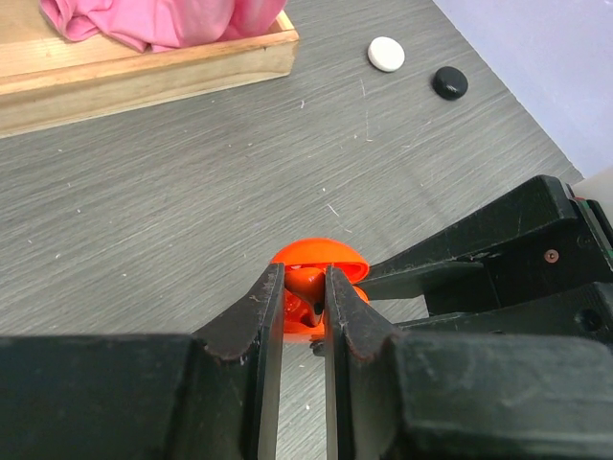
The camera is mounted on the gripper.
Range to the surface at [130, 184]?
0.341 metres

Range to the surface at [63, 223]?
0.312 metres

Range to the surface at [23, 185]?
0.315 metres

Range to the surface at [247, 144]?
0.393 metres

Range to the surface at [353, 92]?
0.466 metres

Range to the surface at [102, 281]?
0.304 metres

